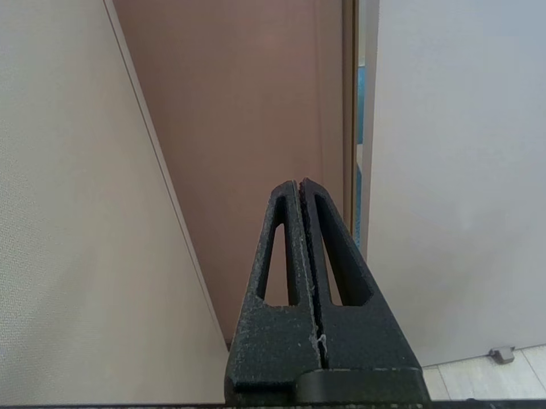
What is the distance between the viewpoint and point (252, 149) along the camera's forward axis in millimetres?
626

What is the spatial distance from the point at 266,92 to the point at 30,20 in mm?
355

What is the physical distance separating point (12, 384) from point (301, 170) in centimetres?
51.9

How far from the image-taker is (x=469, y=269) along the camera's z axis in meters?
0.646

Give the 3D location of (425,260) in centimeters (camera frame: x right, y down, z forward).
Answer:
(25.4, 9.4, 62.2)

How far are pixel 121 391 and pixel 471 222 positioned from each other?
53.3cm

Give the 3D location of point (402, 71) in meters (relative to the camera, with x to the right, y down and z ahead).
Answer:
(0.152, -0.155, 0.436)

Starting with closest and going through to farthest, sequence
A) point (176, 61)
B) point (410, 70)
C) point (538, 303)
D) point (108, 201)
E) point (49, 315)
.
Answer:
point (49, 315)
point (108, 201)
point (410, 70)
point (176, 61)
point (538, 303)

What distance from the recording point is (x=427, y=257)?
61.7 cm

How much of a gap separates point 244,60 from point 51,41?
0.304 metres

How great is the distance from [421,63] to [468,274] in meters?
0.402

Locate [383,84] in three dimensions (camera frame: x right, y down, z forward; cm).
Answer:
(13.1, -14.3, 44.3)

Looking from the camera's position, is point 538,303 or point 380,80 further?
point 538,303

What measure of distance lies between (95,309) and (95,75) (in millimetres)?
217

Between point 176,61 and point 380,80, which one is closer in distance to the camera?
point 380,80

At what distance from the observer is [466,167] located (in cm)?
52.1

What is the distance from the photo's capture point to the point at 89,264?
0.291 meters

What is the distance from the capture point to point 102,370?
290mm

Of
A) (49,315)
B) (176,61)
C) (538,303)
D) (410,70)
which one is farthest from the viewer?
(538,303)

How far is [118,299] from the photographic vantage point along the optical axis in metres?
0.333

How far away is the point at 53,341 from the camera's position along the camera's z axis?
23.8 cm

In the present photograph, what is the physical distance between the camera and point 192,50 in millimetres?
531

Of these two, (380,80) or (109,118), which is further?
(380,80)
